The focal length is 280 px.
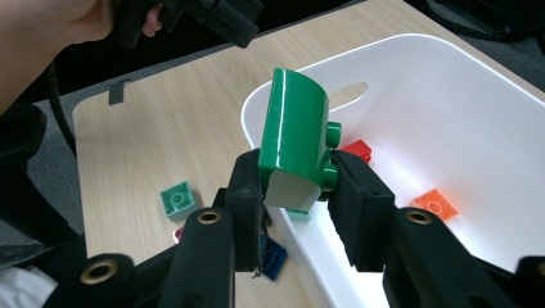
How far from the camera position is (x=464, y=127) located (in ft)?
0.766

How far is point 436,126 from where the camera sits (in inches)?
10.15

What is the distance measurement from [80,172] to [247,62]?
0.283 metres

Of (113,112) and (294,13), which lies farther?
(294,13)

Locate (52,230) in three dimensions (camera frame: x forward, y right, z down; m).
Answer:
(0.464, -0.368, 0.128)

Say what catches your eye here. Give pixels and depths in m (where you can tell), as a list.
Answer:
- orange brick (436, 204): 0.270 m
- white bin (463, 82): 0.218 m
- red brick (356, 149)

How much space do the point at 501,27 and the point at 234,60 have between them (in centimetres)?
161.1

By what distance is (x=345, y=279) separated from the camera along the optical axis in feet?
0.858

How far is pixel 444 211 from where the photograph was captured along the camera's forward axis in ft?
0.874

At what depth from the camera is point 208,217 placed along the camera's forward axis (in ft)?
0.230

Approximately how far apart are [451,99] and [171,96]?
35.4 cm

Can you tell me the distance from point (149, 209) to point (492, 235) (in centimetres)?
34.5

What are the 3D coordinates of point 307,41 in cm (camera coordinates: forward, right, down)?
(46.9, 6.0, -18.9)

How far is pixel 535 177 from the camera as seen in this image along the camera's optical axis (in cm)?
19.9

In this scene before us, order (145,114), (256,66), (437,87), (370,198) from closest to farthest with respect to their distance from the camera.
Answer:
(370,198), (437,87), (145,114), (256,66)

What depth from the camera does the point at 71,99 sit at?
133.0 cm

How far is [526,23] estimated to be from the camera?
1321 millimetres

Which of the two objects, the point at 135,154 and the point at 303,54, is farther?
the point at 303,54
